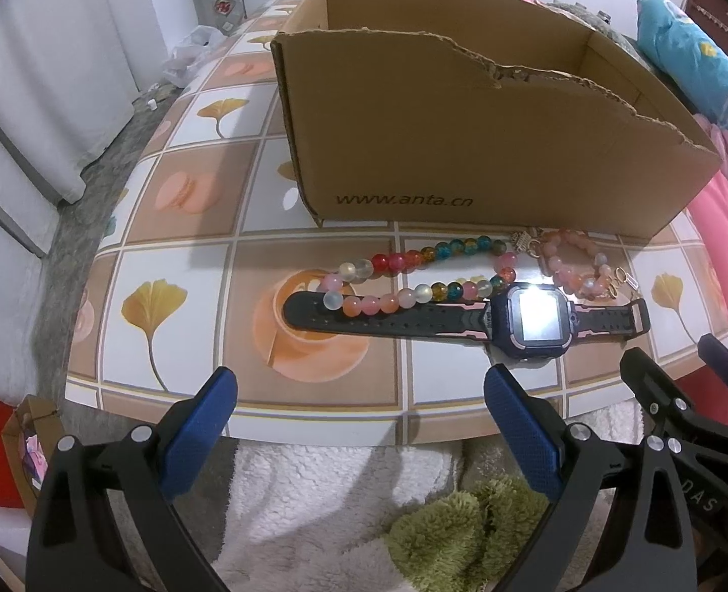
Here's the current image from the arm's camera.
the torn cardboard box at (x=460, y=155) camera range = 5.0 in.
the smartwatch at (x=536, y=319) camera range = 5.8 in.
the spot at pixel (x=386, y=189) camera range = 6.0 in.
